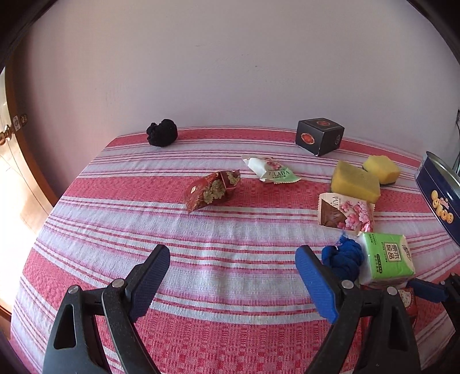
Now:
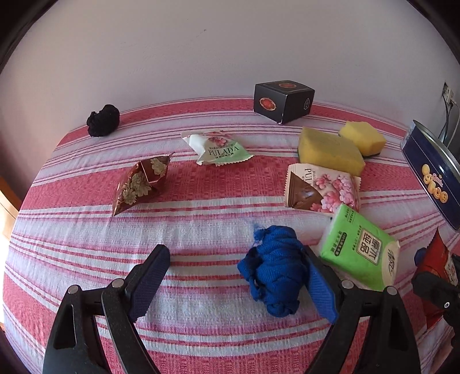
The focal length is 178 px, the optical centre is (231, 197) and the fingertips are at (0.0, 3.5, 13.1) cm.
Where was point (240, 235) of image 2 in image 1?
[292, 234]
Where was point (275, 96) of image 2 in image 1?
[314, 132]
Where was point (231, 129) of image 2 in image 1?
[278, 156]
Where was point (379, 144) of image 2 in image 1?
[394, 174]
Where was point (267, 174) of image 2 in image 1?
[309, 194]
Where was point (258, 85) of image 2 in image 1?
[301, 122]
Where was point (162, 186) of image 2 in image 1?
[232, 194]
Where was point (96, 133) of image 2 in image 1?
[156, 143]
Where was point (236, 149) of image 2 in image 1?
[287, 173]
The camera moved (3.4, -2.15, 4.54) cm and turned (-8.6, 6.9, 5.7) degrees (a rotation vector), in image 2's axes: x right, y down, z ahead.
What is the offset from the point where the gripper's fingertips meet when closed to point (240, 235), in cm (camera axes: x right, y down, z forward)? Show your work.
Match in image 1: (292, 234)
Lens distortion: small
Corrected for the turn = (292, 234) rotated by (8.6, -6.9, -5.7) degrees = (270, 201)
Disparity in y = 201 - 235 = -34 px
Pixels from centre = 201 - 197 = 4 px
Depth = (focal length * move down - pixels from centre * move ahead) / disparity = (178 * (-2.15) - 4 * 4.54) / (-34) = (-382.7 - 18.16) / (-34) = -400.86 / (-34) = 11.8 cm
Right of the camera = (x - centre x) * depth / focal length = (240 - 231) * 11.8 / 178 = 0.6 cm
Down from the camera = (y - centre y) * depth / focal length = (235 - 197) * 11.8 / 178 = 2.5 cm
Offset = (right, down, depth) - fingertips = (0.6, 2.5, 11.8) - (0.0, 3.5, 13.1) = (0.6, -1.0, -1.3) cm
If I closed now, would that point be between the fingertips? maybe
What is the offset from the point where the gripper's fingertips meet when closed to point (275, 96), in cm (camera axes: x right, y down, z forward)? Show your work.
Match in image 1: (314, 132)
Lens distortion: too large to triangulate
Depth by eye: about 19.8 cm
Right of the camera: about 5.7 cm
Down from the camera: about -13.2 cm
Offset = (right, down, depth) - fingertips = (5.7, -13.2, 19.8) - (0.0, 3.5, 13.1) = (5.7, -16.7, 6.7) cm
If I closed now, would that point be between the fingertips? no
